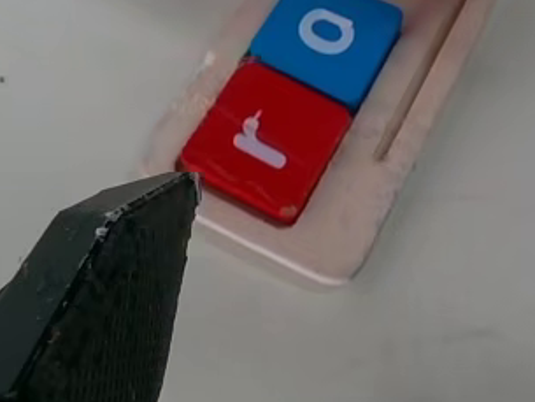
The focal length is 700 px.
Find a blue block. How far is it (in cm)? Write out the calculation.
Pixel: (328, 34)
Endpoints: (276, 6), (383, 63)
Size in the image = sqrt((383 - 276)**2 + (63 - 6)**2) = 121 px
Real size ~ 3.2 cm
Depth = focal length * real size / size in the image = 700 * 3.2 / 121 = 18.5 cm
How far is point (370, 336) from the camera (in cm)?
15.9
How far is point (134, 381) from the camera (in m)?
0.076
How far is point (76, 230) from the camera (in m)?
0.072
